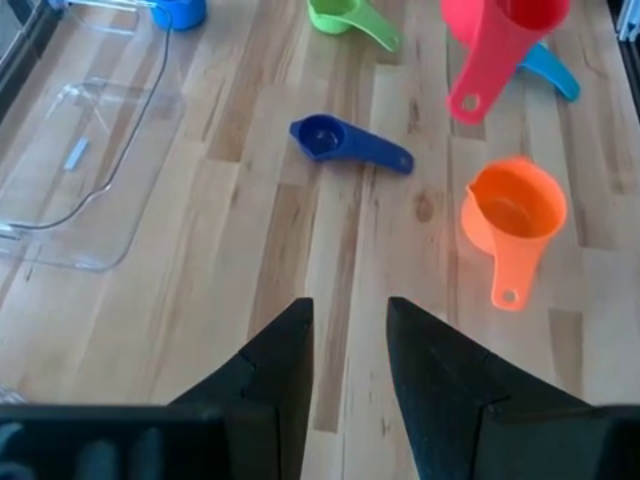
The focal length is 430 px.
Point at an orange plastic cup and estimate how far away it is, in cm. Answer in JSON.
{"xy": [516, 206], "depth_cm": 43.6}
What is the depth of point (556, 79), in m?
0.516
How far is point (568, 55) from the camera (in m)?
0.561
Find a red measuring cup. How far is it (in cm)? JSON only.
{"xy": [498, 27], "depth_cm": 25.4}
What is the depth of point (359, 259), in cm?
41.7
